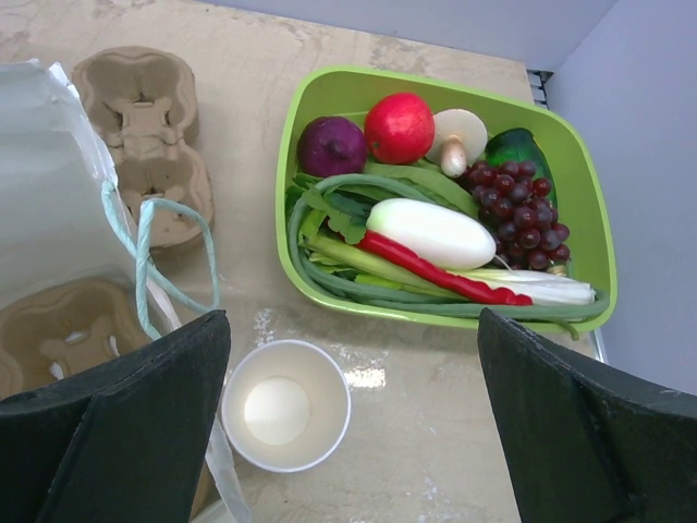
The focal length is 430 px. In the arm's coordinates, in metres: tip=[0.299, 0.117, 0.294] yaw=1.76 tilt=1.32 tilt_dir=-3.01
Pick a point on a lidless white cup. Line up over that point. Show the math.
Lidless white cup: at (285, 406)
Spot straight below the gripper: (293, 411)
Offset right in the image ~ -0.006 m
Offset up in the image ~ 0.004 m
Image right, in the arm's axes = (cos(yaw), sin(yaw)) = (cos(1.76), sin(1.76)) = (-0.188, 0.982)
Image up, in the arm's axes = (-sin(yaw), cos(yaw)) = (-0.982, -0.188)
Move = offset right * image right + offset up * image up = -0.006 * (-0.188, 0.982) + 0.004 * (-0.982, -0.188) = (-0.003, -0.007) m
New position = tip + move = (0.299, 0.117) + (-0.003, -0.007) = (0.296, 0.110) m
Distance to move = sqrt((-0.003)**2 + (-0.007)**2) = 0.008 m
Lined up before moving (within 0.02 m)? 0.008 < 0.02, so yes
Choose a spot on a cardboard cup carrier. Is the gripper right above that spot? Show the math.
Cardboard cup carrier: at (60, 328)
Spot straight below the gripper: (293, 411)
Offset right in the image ~ -0.199 m
Offset up in the image ~ 0.056 m
Image right, in the arm's axes = (cos(yaw), sin(yaw)) = (cos(1.76), sin(1.76)) = (-0.188, 0.982)
Image up, in the arm's axes = (-sin(yaw), cos(yaw)) = (-0.982, -0.188)
Move = offset right * image right + offset up * image up = -0.199 * (-0.188, 0.982) + 0.056 * (-0.982, -0.188) = (-0.018, -0.206) m
New position = tip + move = (0.299, 0.117) + (-0.018, -0.206) = (0.281, -0.089) m
Distance to move = sqrt((-0.018)**2 + (-0.206)**2) = 0.207 m
Lined up (within 0.02 m)? 0.207 >= 0.02, so no
